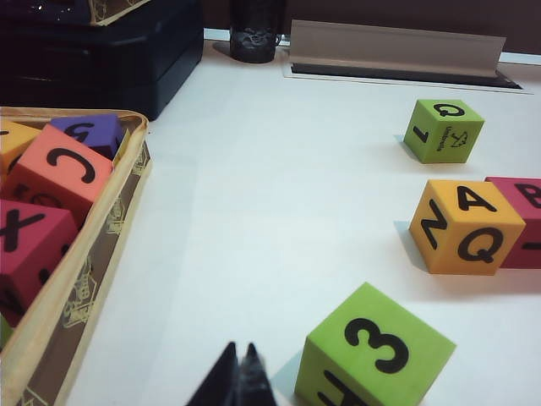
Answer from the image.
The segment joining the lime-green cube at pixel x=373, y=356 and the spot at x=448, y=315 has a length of 110 mm.
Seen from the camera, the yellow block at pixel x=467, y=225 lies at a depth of 255 mm.
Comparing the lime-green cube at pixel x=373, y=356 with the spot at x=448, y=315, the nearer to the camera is the lime-green cube at pixel x=373, y=356.
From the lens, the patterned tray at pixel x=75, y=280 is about 195 mm away.
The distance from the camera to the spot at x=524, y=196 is 283 mm.
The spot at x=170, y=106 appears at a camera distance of 467 mm.
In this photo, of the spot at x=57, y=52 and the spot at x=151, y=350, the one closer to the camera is the spot at x=151, y=350.
